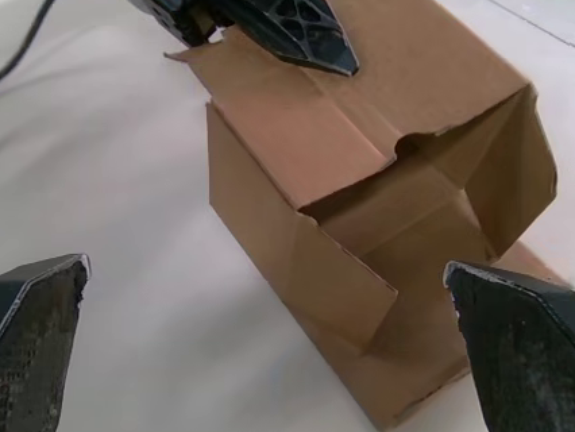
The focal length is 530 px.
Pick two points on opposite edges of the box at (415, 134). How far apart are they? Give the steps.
Actual size ≈ 12.1 cm
Edge pixels: (251, 257), (508, 65)
Apparent size = √((508 − 251)² + (257 − 65)²) = 321 px
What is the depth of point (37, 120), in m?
0.31
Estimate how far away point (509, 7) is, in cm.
33.0
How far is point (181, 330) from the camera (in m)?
0.23
